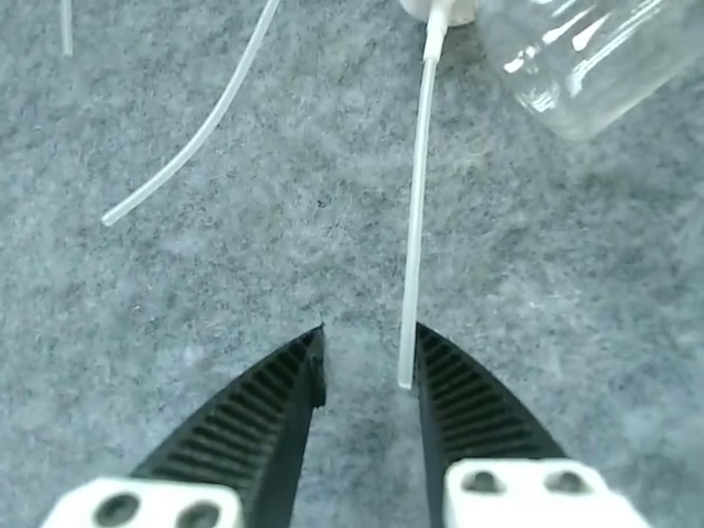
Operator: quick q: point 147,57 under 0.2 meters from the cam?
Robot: Yep
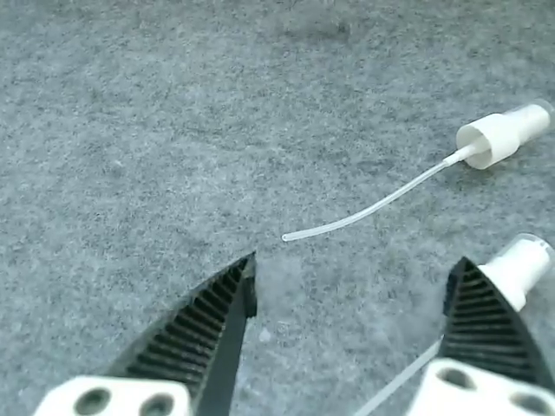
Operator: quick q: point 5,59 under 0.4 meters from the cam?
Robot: Yep
